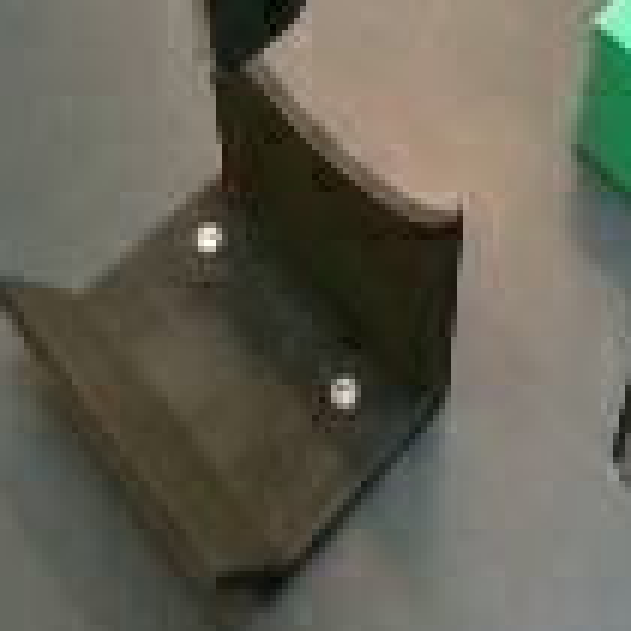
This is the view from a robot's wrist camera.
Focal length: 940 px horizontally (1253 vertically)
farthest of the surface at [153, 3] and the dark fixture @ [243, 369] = the surface at [153, 3]
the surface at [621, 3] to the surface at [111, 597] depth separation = 0.054m
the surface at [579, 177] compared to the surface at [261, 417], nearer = the surface at [261, 417]
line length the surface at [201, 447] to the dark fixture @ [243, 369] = 0.028m
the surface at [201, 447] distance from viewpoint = 0.327m
